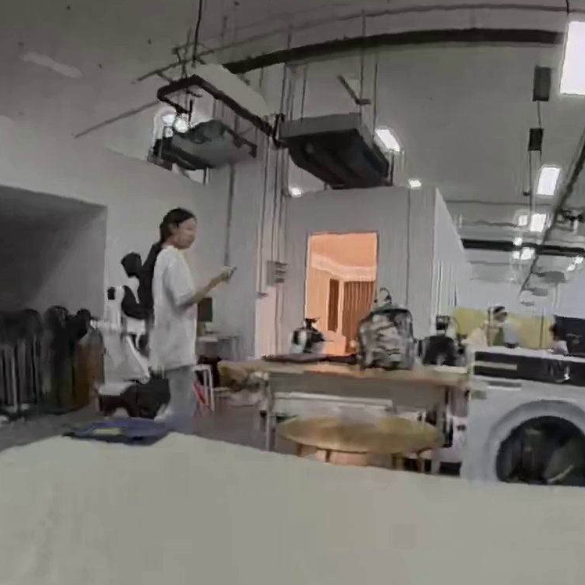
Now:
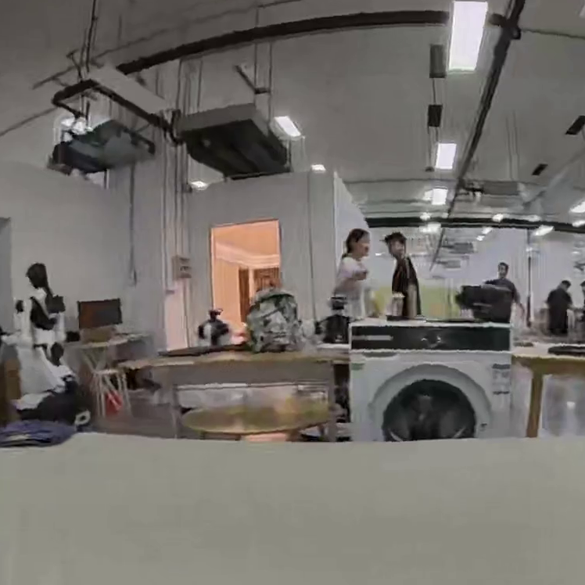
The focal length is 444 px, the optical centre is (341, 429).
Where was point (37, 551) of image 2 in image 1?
[130, 582]
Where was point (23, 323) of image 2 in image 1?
[113, 310]
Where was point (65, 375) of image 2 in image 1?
[151, 365]
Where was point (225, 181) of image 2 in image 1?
[325, 190]
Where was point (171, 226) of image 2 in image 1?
[268, 229]
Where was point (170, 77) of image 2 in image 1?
[274, 81]
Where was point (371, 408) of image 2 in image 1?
[488, 439]
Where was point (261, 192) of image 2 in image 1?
[360, 203]
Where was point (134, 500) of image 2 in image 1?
[246, 526]
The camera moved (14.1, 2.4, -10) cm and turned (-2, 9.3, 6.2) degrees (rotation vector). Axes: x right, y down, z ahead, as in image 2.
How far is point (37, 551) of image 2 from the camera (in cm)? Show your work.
Match in image 1: (130, 582)
Lens distortion: too large to triangulate
Estimated depth ≈ 56.6 cm
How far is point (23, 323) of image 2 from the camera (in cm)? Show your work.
Match in image 1: (113, 310)
Lens distortion: too large to triangulate
Estimated depth ≈ 319.4 cm
